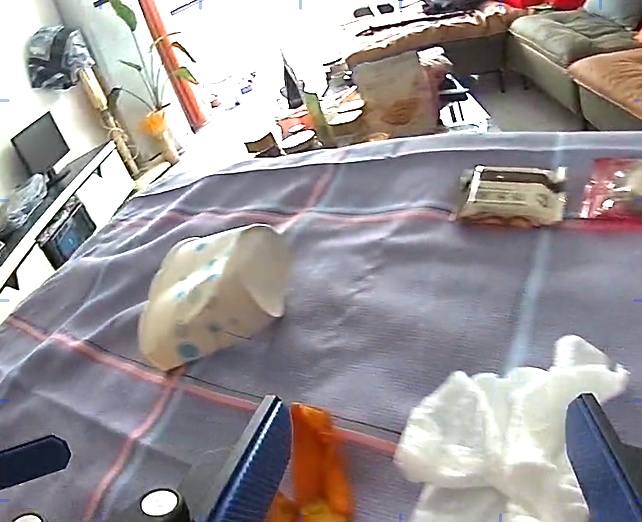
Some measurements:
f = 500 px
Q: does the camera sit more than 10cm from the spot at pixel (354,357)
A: Yes
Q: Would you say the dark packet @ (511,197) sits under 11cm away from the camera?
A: No
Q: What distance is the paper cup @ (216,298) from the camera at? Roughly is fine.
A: 24cm
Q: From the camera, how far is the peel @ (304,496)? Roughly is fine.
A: 17cm
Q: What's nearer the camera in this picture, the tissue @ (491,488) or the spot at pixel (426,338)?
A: The tissue @ (491,488)
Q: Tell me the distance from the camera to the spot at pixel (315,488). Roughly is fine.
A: 17cm
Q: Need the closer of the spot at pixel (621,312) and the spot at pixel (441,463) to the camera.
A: The spot at pixel (441,463)
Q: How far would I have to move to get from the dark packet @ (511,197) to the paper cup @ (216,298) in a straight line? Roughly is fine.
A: 16cm
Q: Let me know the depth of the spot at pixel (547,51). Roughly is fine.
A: 155cm
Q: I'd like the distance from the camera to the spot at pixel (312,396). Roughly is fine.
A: 21cm
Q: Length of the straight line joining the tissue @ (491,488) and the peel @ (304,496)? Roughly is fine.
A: 7cm
